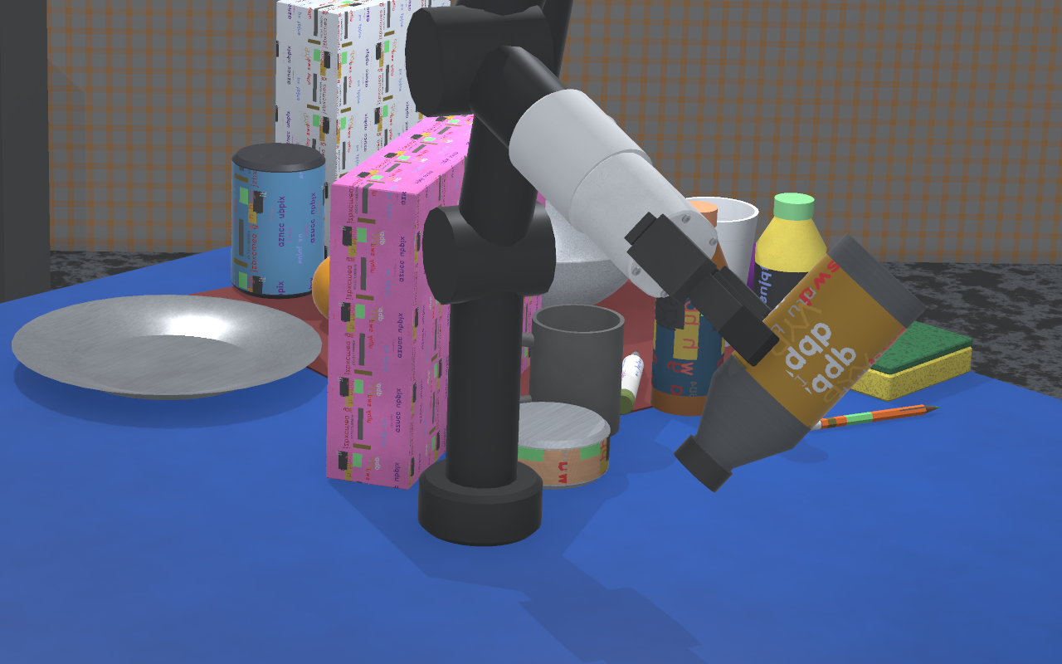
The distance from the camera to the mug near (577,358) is 2.17 meters.
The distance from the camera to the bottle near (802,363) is 1.58 meters.
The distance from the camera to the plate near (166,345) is 2.34 meters.
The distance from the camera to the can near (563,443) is 2.09 meters.
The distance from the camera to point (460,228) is 1.95 meters.
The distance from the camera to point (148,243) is 5.68 meters.
